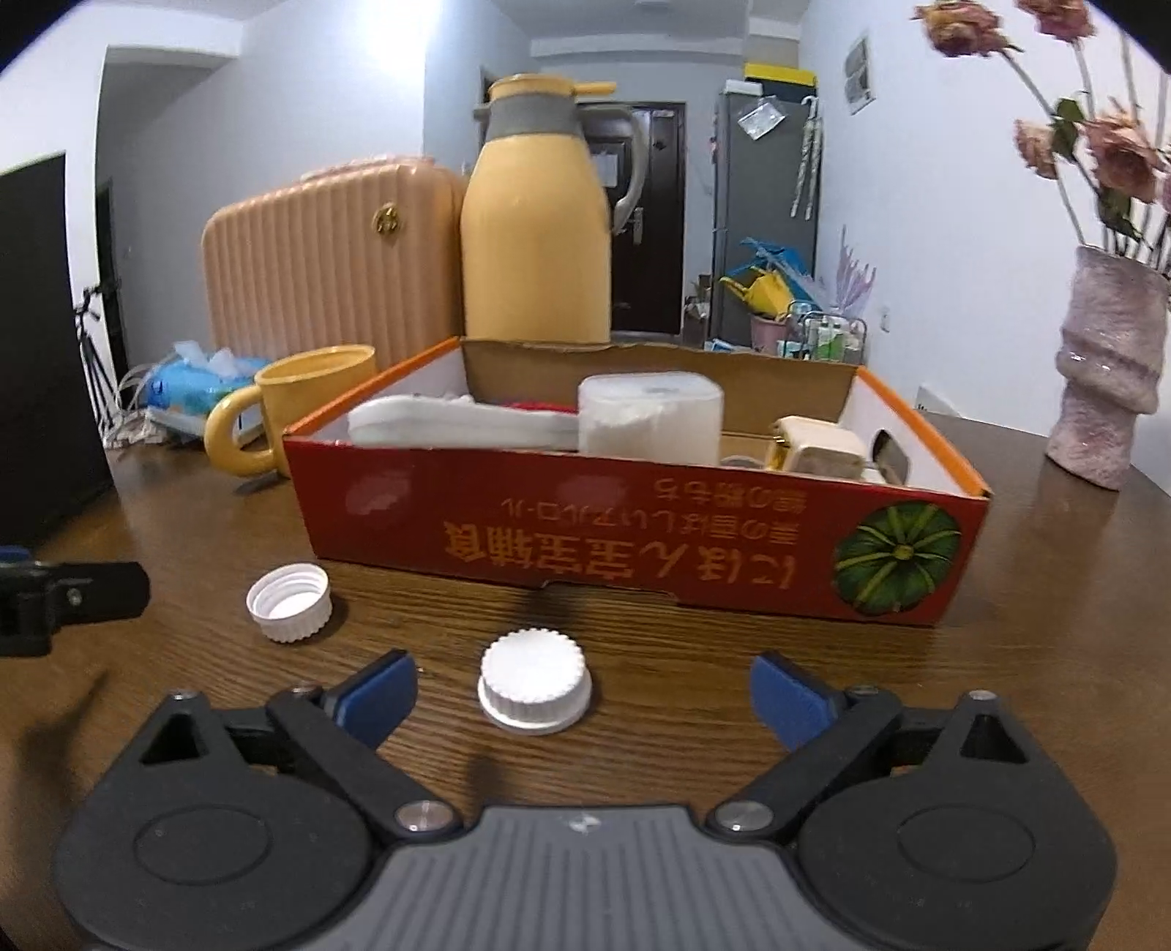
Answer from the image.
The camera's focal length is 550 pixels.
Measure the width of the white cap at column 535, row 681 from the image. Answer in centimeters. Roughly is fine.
4 cm.
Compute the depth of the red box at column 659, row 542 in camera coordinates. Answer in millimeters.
221 mm.
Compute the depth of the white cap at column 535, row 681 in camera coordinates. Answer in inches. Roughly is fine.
7 in.
